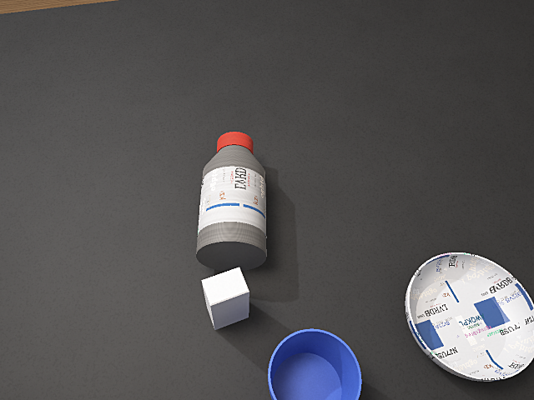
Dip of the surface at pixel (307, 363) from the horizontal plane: 0 degrees
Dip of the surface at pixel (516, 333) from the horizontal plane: 45 degrees
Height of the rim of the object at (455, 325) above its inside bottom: 2.1 cm
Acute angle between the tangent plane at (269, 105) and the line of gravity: 90 degrees
